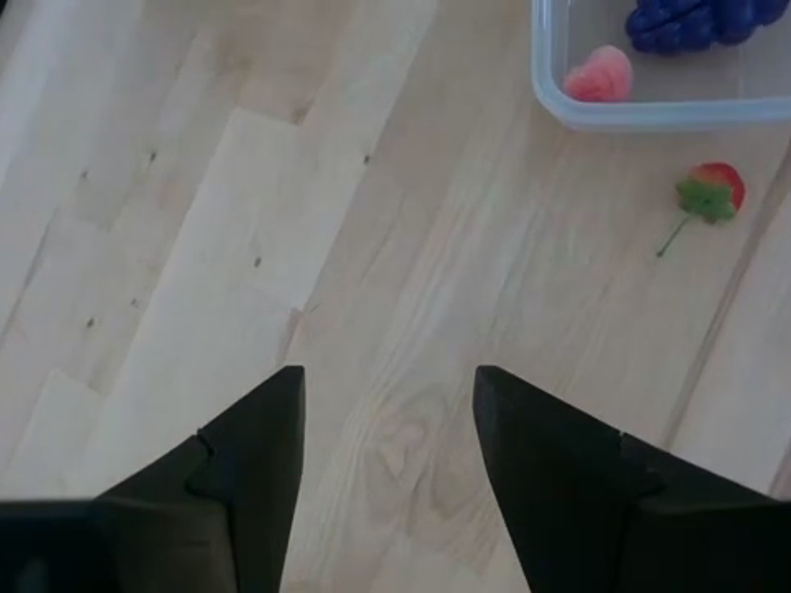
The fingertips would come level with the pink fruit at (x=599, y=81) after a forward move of 17 cm.
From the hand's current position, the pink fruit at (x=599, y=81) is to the right.
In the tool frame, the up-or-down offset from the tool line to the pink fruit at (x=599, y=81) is 7 cm up.
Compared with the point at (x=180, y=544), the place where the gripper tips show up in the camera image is higher.
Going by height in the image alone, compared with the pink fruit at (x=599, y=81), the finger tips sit lower.
